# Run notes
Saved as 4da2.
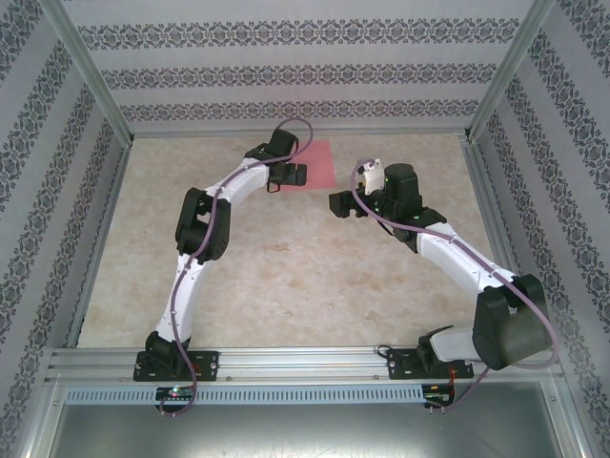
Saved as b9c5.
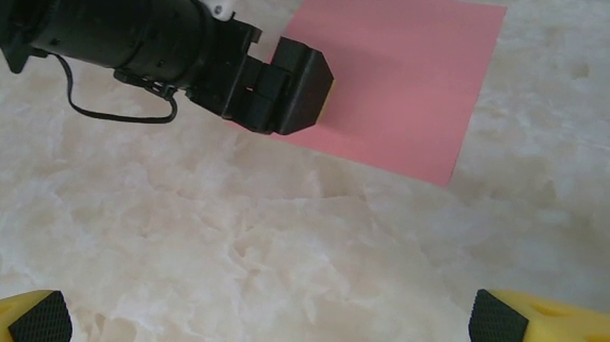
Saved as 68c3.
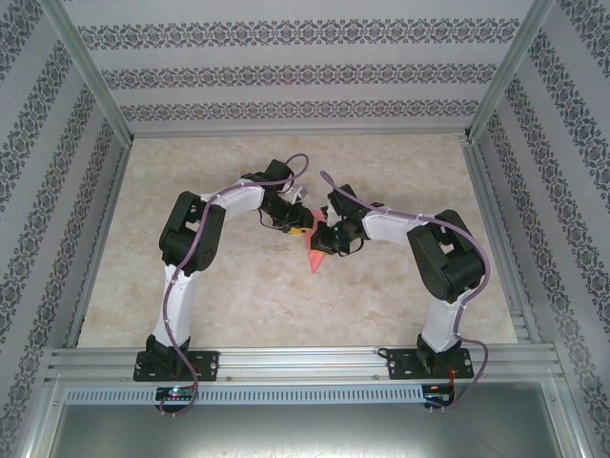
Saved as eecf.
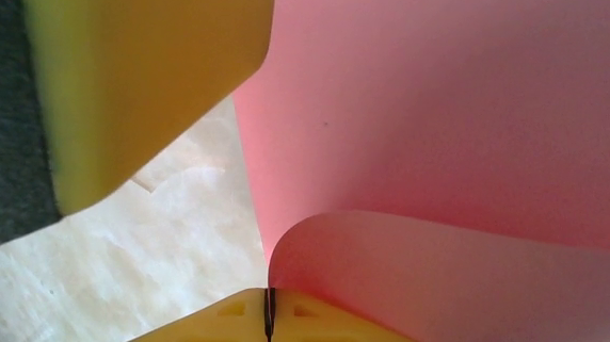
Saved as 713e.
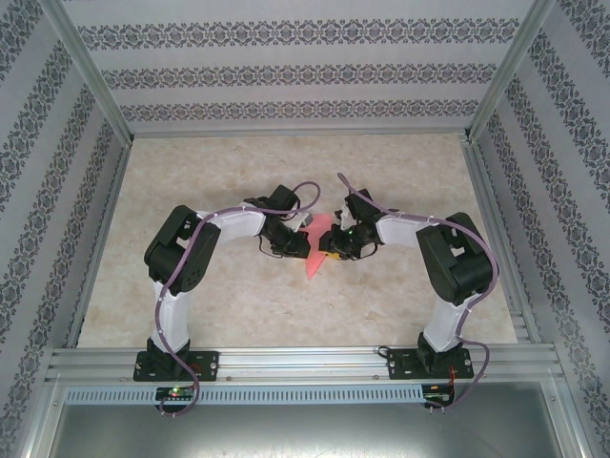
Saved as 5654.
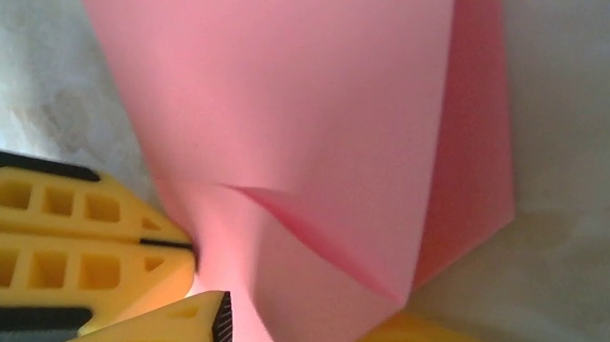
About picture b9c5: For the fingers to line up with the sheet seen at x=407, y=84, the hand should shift 5 inches to the right.
